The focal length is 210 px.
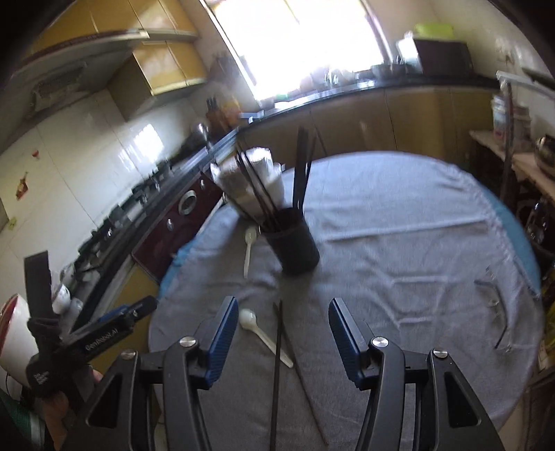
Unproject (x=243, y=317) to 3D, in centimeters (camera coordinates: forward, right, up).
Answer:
(35.6, -6.6, -12.9)

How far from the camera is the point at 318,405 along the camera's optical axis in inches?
8.35

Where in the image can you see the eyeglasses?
(498, 308)

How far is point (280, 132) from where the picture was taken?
109.7 centimetres

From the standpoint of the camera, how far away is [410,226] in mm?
352

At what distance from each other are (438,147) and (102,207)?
191.7 centimetres

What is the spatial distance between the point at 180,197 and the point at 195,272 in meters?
0.32

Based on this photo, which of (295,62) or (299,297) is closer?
(299,297)

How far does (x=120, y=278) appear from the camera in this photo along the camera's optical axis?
455 millimetres

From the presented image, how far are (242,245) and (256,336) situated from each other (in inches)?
10.12

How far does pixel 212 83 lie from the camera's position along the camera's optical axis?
52.51 inches

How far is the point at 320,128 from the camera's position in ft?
3.40

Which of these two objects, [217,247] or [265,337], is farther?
[217,247]

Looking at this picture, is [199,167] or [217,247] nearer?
[217,247]

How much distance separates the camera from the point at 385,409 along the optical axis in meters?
0.04

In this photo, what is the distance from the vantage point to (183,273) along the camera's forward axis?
1.792 ft

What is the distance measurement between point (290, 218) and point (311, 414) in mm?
314

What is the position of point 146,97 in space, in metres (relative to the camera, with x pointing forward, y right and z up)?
(0.816, -0.772, 0.840)
